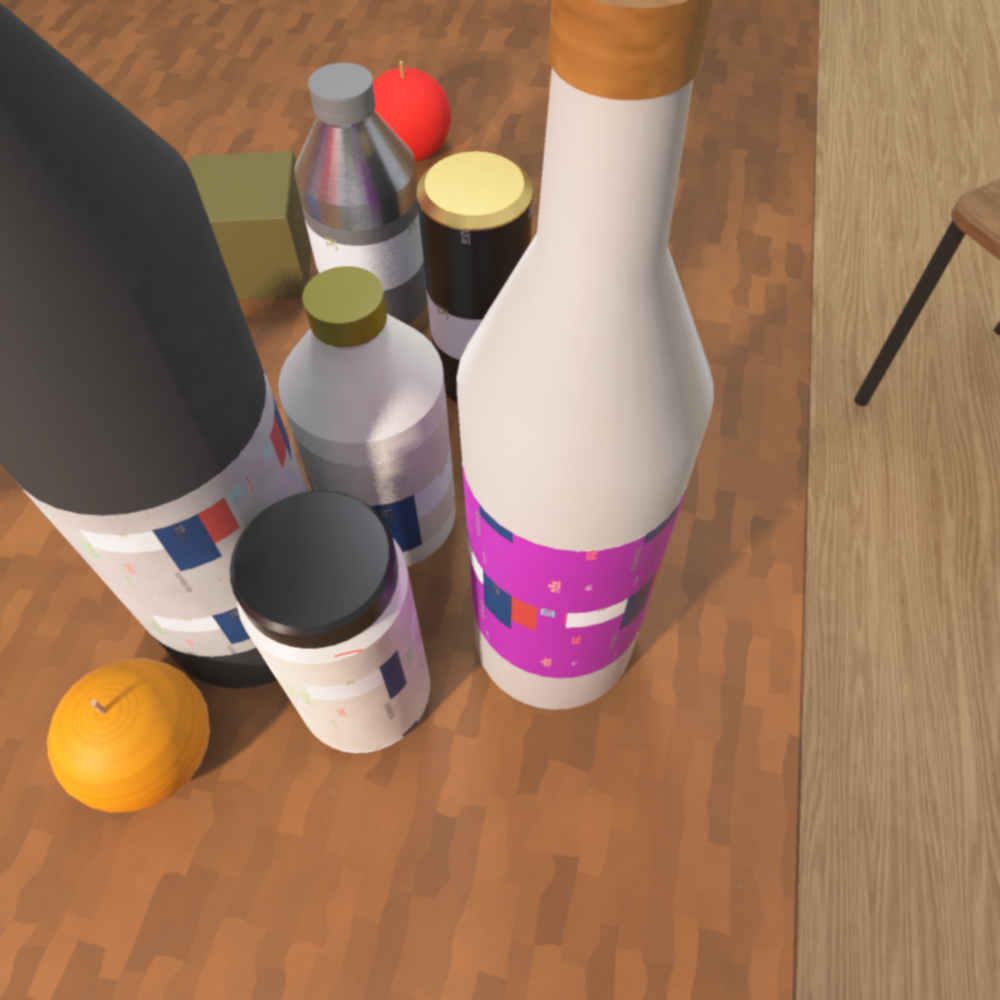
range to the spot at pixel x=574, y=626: 12 in
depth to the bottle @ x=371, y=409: 13 in
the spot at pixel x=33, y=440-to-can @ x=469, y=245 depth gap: 6 in
